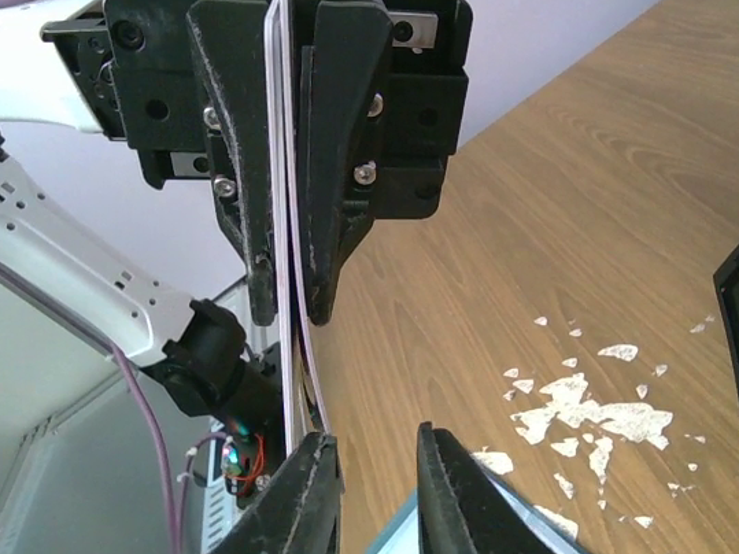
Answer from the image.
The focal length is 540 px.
* **pixel (8,410) distance to camera:** 90.5 centimeters
* **pixel (305,464) distance to camera:** 7.8 centimeters
* **pixel (396,202) distance to camera:** 17.8 centimeters
* **pixel (667,92) distance to camera:** 54.5 centimeters
* **pixel (736,446) distance to camera:** 29.8 centimeters
* **pixel (535,339) distance to camera:** 43.2 centimeters
* **estimated depth of pixel (335,209):** 10.4 centimeters
* **pixel (305,464) to pixel (396,202) dist:** 11.5 centimeters
